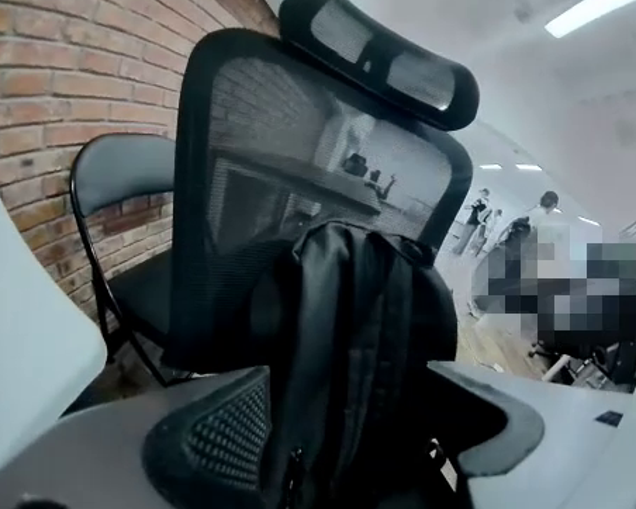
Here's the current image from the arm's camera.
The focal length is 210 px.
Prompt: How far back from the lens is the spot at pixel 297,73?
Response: approx. 25 centimetres

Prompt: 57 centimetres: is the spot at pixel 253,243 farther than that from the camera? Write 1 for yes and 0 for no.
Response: 0

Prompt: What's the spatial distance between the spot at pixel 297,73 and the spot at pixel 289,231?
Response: approx. 23 centimetres

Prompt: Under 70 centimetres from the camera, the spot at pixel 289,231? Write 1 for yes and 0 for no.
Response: 1

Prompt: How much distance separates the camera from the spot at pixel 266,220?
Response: approx. 30 centimetres

